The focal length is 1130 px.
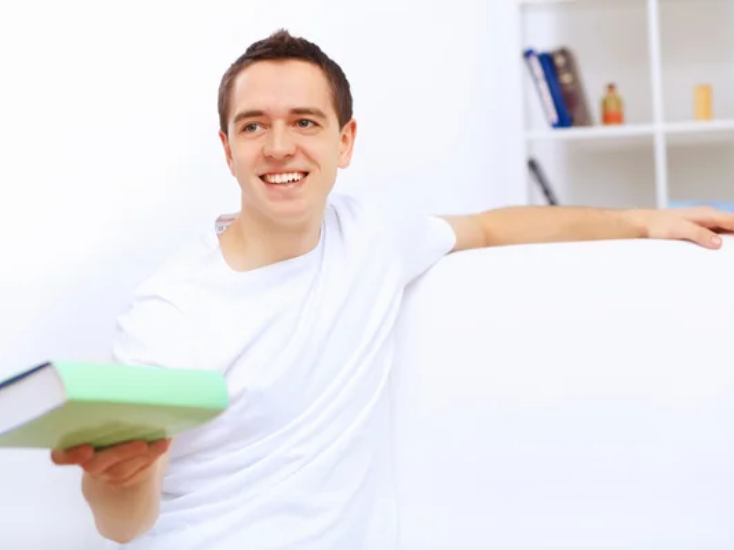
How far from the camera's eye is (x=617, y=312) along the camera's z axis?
1.77m

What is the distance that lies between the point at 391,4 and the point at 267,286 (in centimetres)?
178

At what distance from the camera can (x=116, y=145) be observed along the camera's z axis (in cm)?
219

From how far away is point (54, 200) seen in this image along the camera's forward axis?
6.94 ft

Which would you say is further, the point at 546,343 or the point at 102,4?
the point at 102,4

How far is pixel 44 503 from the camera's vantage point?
2018 mm

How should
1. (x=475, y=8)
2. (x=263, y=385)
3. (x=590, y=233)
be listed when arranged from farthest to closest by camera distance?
(x=475, y=8)
(x=590, y=233)
(x=263, y=385)

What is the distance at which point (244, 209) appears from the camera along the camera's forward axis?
170cm

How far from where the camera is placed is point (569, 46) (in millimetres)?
4130

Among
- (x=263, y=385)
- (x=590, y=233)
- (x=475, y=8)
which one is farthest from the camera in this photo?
(x=475, y=8)

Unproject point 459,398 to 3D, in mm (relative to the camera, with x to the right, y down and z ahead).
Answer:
(145, 193, 1779)

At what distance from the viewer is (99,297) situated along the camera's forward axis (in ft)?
6.92

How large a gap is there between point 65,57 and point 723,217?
48.5 inches

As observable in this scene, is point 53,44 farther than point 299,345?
Yes

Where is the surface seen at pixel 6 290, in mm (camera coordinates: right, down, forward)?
(-655, 29, 2054)

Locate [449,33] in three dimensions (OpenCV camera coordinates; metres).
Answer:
(0.26, -0.75, 3.54)

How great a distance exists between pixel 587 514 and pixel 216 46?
1256 millimetres

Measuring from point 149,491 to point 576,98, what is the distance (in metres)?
2.65

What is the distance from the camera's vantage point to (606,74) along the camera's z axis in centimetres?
413

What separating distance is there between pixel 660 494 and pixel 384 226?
59cm

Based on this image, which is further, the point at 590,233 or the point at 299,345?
the point at 590,233

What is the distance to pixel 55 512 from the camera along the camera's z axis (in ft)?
6.61

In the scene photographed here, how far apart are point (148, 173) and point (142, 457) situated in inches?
39.0
